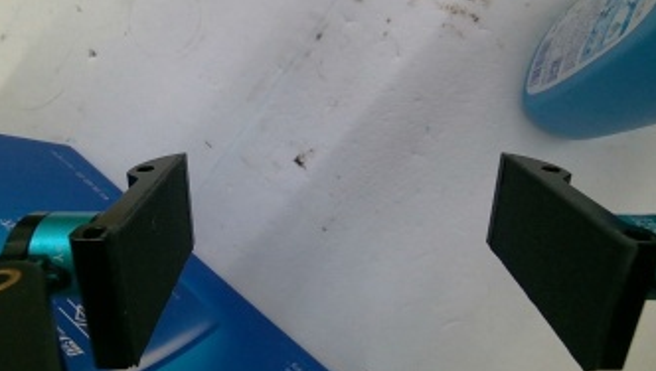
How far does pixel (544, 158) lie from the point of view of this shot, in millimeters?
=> Roughly 244 millimeters from the viewpoint.
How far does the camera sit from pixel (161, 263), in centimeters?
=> Roughly 8.7 centimeters from the viewpoint.
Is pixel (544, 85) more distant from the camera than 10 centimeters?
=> yes
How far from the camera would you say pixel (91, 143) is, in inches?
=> Somewhere near 10.6 inches.
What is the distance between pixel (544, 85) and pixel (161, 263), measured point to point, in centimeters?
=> They're about 19.8 centimeters apart.
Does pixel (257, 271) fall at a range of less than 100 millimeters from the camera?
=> no
